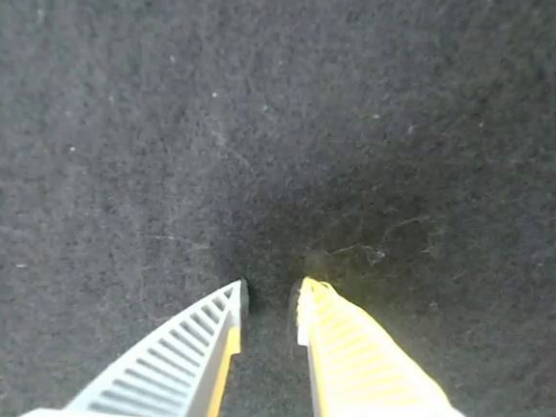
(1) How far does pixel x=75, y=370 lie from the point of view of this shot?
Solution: 0.160 metres.
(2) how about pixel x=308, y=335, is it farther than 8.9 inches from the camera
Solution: No.
